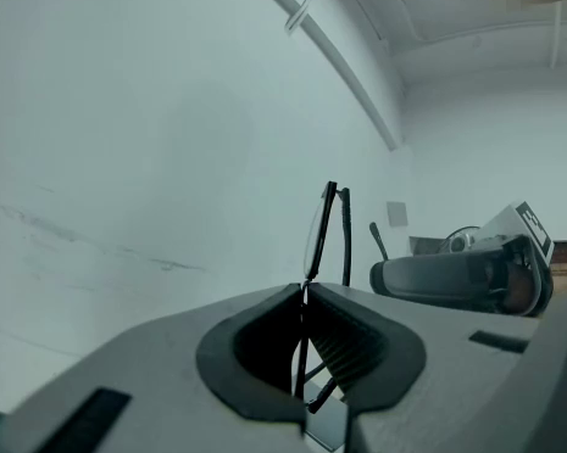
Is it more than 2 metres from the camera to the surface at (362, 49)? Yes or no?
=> no
